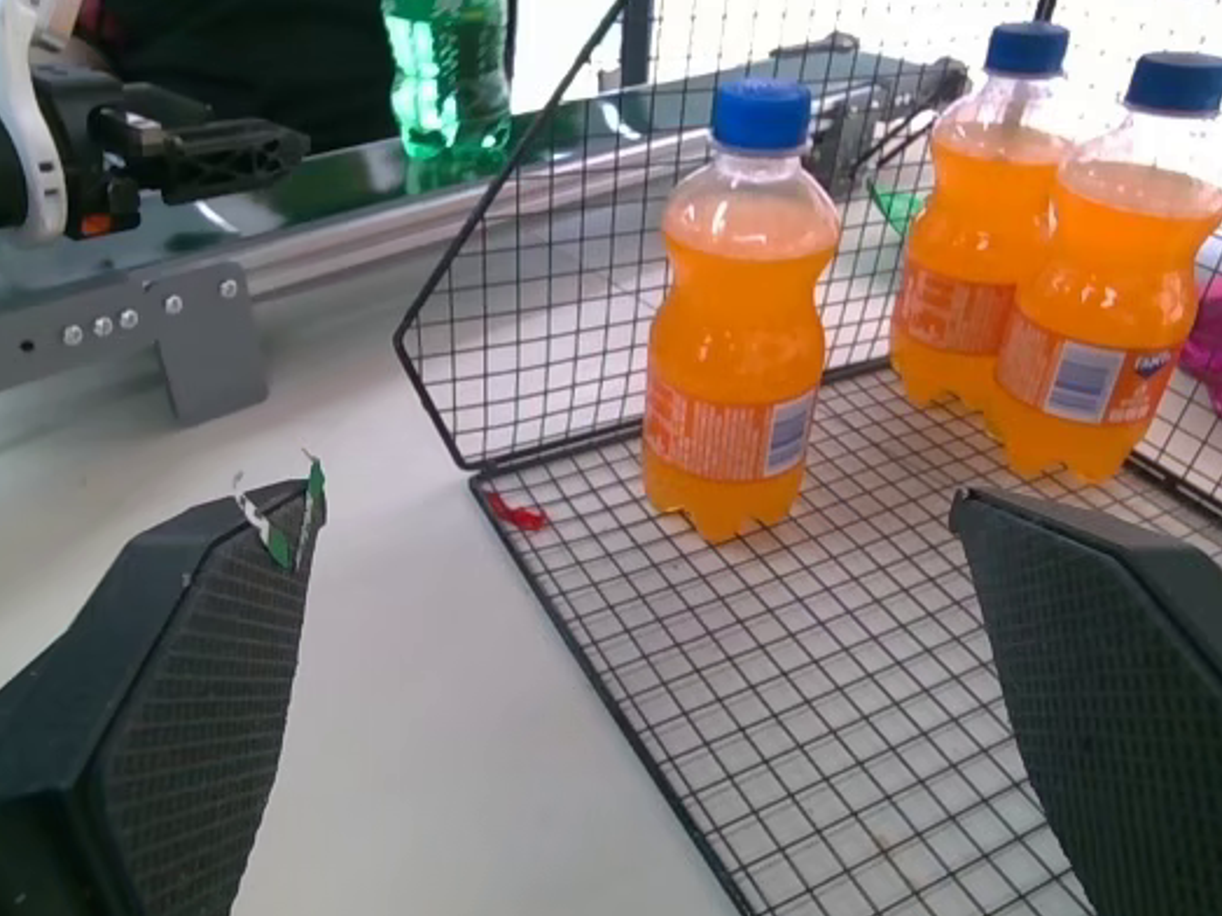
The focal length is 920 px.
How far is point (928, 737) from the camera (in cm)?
27.0
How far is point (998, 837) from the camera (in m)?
0.244
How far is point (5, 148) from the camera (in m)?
0.315
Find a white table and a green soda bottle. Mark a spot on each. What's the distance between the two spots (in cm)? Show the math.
White table: at (410, 830), depth ≈ 24.6 cm
Green soda bottle: at (445, 24), depth ≈ 45.8 cm
Gap across the image ≈ 31.7 cm
Depth gap = 45.8 - 24.6 = 21.2 cm
Straight-line distance = sqrt(gap across the image^2 + depth gap^2) = sqrt(31.7^2 + 21.2^2) = 38.1 cm
